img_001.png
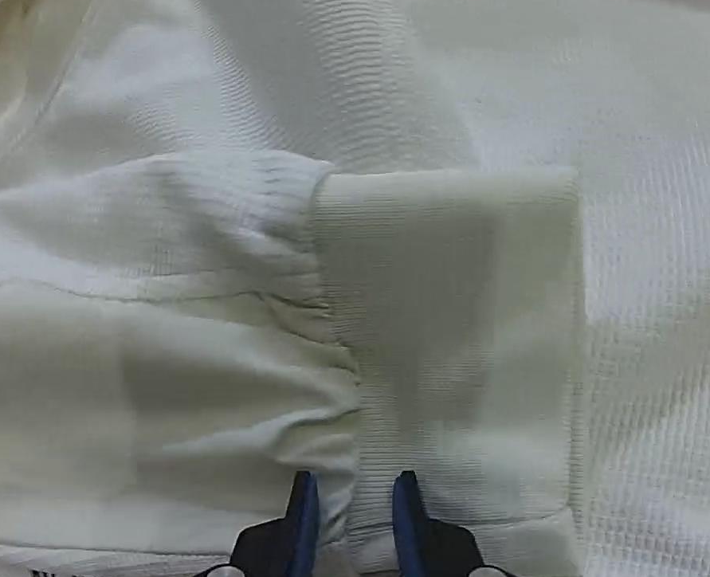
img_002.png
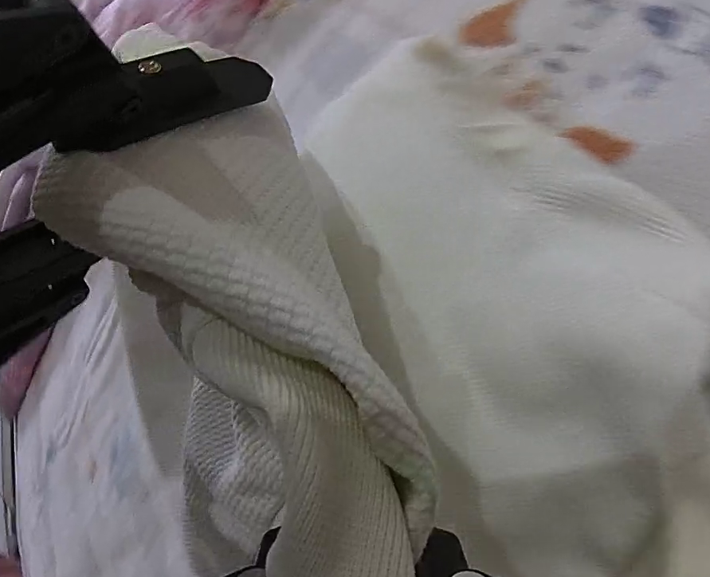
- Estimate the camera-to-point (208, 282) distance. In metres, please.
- approx. 0.088 meters
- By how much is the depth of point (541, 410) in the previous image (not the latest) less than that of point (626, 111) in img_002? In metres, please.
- 0.078 meters
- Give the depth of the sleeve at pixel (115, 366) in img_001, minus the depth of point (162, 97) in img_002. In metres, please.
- 0.045 meters
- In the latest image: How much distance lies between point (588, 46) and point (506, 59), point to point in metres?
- approx. 0.053 meters
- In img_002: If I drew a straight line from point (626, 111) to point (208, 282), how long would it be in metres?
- approx. 0.216 meters
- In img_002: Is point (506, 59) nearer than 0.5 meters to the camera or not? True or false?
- true
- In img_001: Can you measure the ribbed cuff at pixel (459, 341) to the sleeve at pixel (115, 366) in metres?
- approx. 0.104 meters
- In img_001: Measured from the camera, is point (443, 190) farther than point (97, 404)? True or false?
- false
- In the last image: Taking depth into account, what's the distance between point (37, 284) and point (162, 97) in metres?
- approx. 0.058 meters
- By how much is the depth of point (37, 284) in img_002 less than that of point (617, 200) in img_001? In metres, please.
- 0.044 meters
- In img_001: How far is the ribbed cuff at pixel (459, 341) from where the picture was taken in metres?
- approx. 0.127 meters
